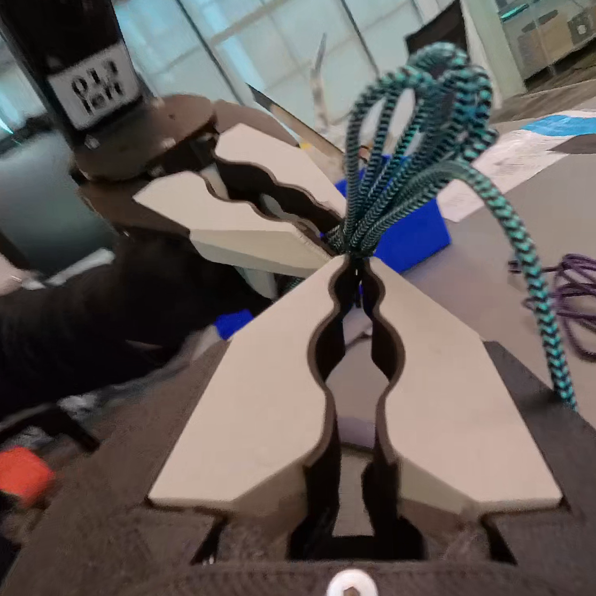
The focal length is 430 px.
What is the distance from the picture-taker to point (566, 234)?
0.353 metres

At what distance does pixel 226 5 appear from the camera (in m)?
4.613

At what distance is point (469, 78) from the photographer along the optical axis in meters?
0.083

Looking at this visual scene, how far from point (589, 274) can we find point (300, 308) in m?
0.280

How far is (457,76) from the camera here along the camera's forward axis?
3.24 inches

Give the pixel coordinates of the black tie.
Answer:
(353, 266)

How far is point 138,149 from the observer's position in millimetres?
218

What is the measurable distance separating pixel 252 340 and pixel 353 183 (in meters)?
0.057

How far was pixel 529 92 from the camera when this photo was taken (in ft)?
14.222

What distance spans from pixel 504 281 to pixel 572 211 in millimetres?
114

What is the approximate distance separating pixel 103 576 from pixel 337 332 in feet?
0.202

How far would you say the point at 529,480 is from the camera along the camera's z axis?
0.062 meters

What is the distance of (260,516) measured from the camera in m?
0.066

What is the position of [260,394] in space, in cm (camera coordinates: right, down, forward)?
(-0.6, 1.8, 8.3)

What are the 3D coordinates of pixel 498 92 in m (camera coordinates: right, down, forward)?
(2.311, -2.327, 4.598)
